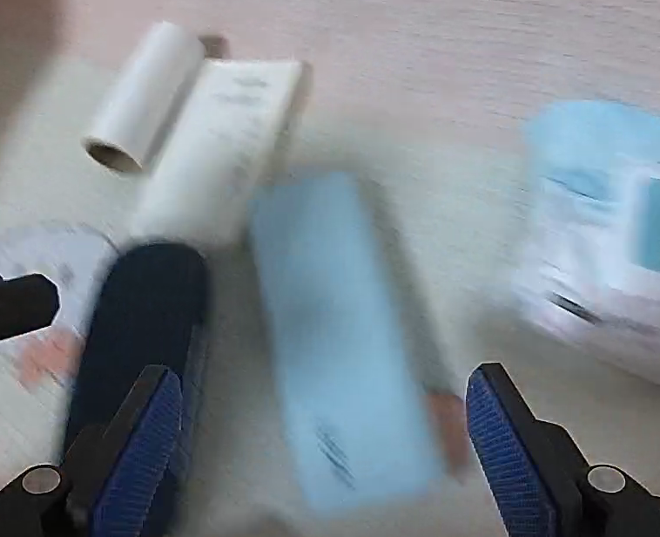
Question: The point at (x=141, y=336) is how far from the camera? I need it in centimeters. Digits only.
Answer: 26.2

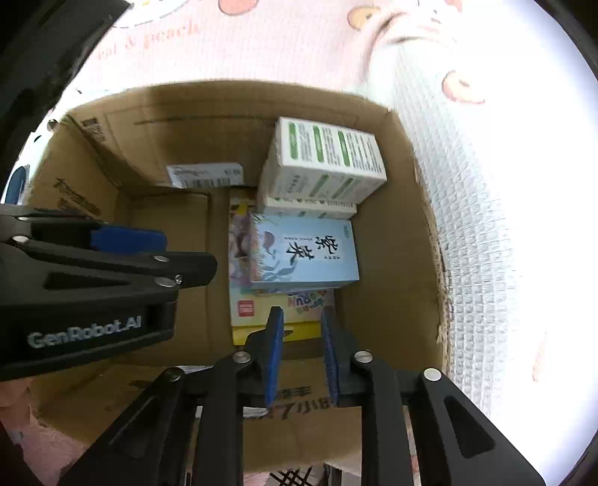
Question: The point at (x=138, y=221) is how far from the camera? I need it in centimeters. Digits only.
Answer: 23.8

